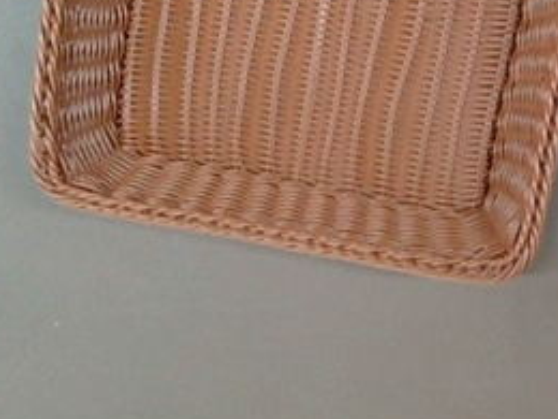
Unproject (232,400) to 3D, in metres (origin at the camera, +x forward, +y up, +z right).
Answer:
(0.646, -0.144, -0.032)

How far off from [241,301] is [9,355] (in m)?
0.184

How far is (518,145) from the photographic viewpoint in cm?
54.6

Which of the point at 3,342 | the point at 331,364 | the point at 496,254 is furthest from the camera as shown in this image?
the point at 3,342

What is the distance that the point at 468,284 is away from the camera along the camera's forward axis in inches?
23.50

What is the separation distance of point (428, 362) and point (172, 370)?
192mm

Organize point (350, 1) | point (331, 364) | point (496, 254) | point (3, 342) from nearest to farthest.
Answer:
point (496, 254), point (350, 1), point (331, 364), point (3, 342)

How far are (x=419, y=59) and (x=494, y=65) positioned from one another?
0.177 feet

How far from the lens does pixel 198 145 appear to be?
2.058 feet

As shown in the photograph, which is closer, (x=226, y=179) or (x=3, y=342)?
(x=226, y=179)

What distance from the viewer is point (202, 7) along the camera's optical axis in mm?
609

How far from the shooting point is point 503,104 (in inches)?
22.61

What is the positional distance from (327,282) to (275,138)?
11.2 cm

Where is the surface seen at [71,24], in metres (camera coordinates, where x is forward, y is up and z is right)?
(0.589, 0.125, -0.137)

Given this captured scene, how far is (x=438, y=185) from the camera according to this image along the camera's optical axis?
0.596 meters

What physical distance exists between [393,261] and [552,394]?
0.167 m

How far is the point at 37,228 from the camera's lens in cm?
65.7

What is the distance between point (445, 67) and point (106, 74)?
243 millimetres

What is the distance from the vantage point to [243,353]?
63.9cm

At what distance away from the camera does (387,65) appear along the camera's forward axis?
0.590 meters

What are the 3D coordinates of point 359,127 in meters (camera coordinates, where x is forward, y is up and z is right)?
(0.601, 0.059, 0.059)

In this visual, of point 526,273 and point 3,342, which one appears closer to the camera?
point 526,273

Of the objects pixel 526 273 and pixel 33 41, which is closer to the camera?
pixel 526 273
